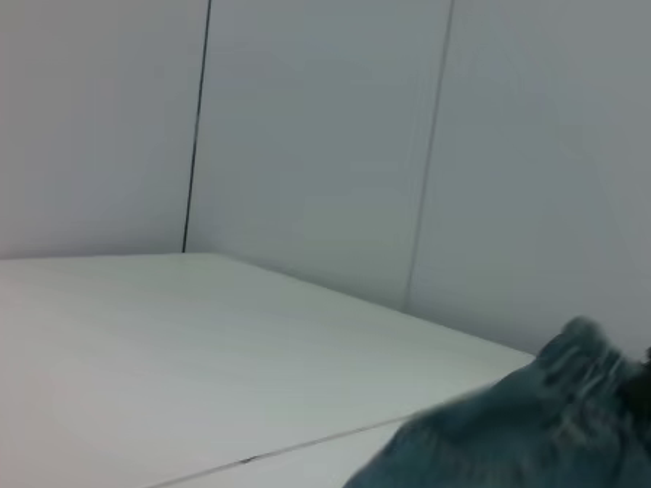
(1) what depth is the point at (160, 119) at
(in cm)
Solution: 119.9 centimetres
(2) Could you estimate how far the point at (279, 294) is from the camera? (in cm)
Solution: 109.9 centimetres
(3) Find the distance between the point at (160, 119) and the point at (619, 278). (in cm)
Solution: 62.3 centimetres
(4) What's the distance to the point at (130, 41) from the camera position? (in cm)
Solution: 112.8 centimetres
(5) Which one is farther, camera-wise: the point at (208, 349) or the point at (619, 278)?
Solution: the point at (619, 278)
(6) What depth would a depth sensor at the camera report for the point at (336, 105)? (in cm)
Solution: 115.7 centimetres
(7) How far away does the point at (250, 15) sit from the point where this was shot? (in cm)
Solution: 120.7 centimetres
